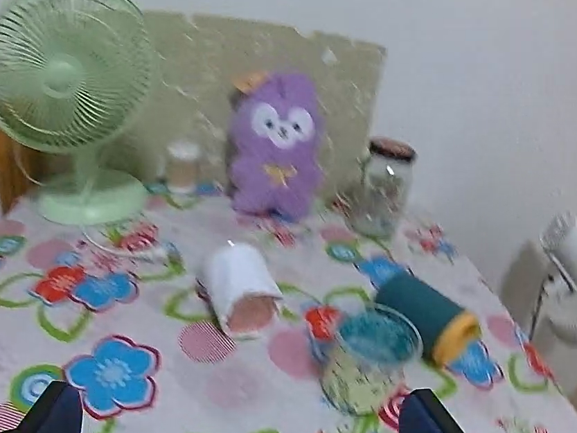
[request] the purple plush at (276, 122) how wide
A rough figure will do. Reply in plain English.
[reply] Width-wise, the purple plush at (276, 122) comes in at 13 cm.
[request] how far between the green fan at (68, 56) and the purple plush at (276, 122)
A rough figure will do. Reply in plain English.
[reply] The Euclidean distance from the green fan at (68, 56) to the purple plush at (276, 122) measures 31 cm.
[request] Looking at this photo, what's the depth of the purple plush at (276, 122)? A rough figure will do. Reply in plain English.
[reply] The depth of the purple plush at (276, 122) is 59 cm.
